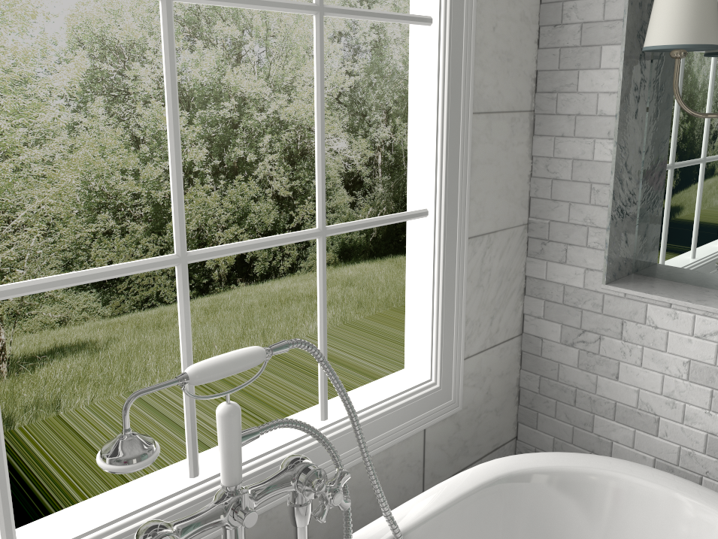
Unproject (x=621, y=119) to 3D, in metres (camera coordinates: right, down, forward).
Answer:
(0.76, -0.44, 1.92)

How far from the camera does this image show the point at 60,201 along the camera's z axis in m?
6.10

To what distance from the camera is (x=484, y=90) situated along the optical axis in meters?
1.91

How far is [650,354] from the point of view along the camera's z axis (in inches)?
78.2

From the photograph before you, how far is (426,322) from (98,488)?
4347 mm

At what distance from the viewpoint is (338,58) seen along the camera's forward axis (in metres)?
8.05

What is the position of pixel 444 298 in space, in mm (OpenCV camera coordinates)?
(251, 85, 1960)

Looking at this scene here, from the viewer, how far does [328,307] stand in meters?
8.74

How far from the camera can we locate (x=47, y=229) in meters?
6.07

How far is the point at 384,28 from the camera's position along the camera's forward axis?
27.8 ft

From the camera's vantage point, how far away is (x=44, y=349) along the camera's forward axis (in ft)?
20.6

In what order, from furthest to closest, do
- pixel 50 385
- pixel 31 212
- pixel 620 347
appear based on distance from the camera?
pixel 50 385 → pixel 31 212 → pixel 620 347

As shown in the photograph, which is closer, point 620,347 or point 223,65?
point 620,347

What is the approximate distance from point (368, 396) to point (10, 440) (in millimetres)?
5334

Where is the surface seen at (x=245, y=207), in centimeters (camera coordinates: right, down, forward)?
(-129, -71, 753)

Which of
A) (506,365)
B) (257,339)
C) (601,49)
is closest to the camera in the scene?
(601,49)

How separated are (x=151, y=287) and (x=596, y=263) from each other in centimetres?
566

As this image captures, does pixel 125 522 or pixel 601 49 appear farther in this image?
pixel 601 49

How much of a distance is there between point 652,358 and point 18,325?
5695 millimetres

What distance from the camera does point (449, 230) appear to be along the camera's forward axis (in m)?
1.92

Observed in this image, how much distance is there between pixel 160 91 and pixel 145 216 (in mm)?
1269

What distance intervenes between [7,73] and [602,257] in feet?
17.7

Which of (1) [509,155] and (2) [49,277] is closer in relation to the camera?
(2) [49,277]
